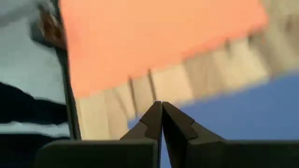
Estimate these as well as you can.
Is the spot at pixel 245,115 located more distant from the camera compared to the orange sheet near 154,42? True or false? False.
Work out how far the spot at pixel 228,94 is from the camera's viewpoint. 19.7 centimetres from the camera.
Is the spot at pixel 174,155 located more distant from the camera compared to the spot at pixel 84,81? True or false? False.
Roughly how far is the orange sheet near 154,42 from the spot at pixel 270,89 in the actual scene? They're about 17.1 centimetres apart.
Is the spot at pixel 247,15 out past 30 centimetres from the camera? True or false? False.
